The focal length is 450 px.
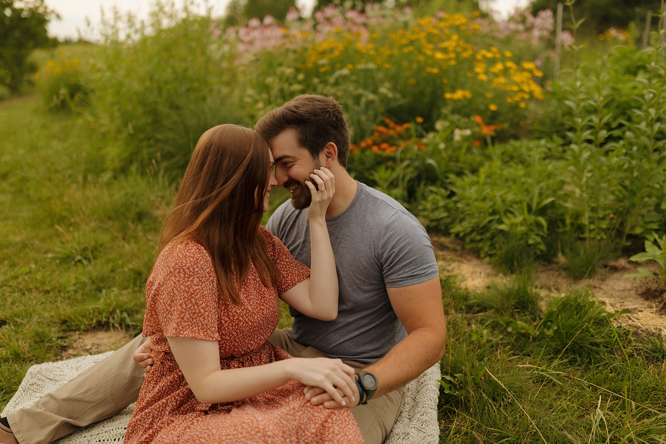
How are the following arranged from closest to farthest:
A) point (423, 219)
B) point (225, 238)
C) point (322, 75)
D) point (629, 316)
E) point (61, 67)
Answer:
1. point (225, 238)
2. point (629, 316)
3. point (423, 219)
4. point (322, 75)
5. point (61, 67)

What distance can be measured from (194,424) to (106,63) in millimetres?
4799

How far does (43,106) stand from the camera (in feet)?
27.8

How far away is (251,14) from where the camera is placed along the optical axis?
25.9 m

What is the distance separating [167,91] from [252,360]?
3.91 m

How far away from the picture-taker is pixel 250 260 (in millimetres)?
1800

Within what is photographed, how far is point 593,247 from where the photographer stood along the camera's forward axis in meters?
3.20

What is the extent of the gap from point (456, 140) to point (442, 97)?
0.98m

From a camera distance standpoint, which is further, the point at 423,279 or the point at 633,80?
the point at 633,80

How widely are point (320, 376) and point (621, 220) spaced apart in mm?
2988

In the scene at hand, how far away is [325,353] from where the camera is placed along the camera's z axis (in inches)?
84.2

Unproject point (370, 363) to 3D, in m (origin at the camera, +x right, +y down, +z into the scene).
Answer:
(0.17, 0.65, 2.05)

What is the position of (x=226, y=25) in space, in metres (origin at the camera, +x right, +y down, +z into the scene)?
(-1.55, -2.86, 6.49)

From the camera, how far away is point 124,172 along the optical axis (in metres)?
4.99

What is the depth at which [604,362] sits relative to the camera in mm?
2396

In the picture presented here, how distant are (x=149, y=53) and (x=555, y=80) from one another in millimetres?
5002

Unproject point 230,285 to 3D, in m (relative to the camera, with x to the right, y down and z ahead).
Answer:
(-0.37, 0.23, 1.63)

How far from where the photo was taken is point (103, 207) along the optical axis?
434cm

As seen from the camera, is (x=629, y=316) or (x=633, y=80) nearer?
(x=629, y=316)

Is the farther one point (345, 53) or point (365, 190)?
point (345, 53)

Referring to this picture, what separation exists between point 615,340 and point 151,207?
3874mm

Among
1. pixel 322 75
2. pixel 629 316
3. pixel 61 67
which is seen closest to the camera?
pixel 629 316

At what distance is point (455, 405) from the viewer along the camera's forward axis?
228cm
